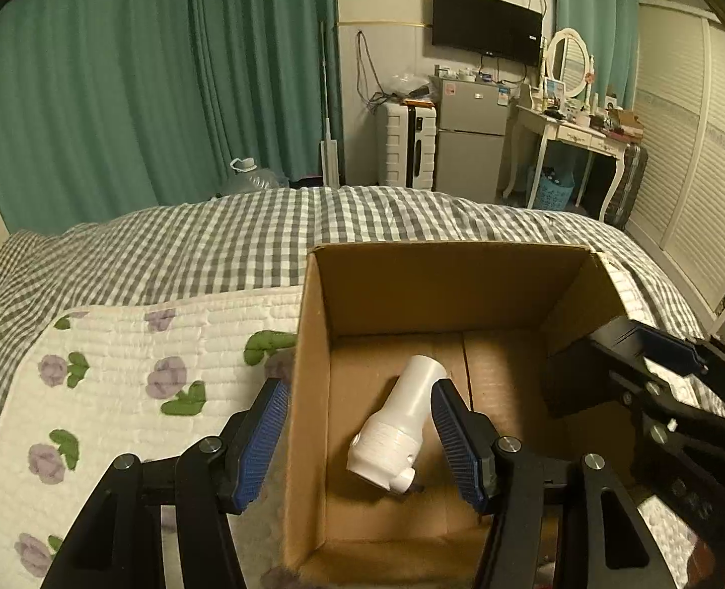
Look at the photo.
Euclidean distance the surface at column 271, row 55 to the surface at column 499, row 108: 4.7 ft
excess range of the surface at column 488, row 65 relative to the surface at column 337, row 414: 4.0 ft
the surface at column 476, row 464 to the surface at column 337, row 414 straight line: 0.6 ft
